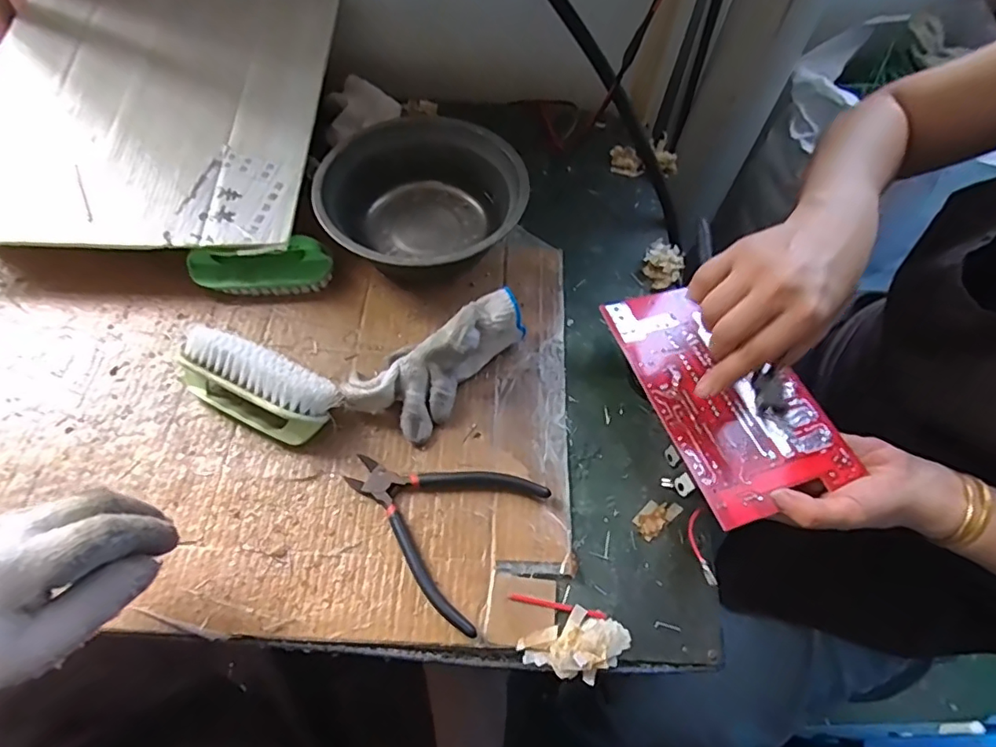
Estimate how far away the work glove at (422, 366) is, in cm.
44.5
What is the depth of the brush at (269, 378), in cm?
42.8
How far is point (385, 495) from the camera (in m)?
0.40
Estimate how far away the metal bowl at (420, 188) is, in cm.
52.5
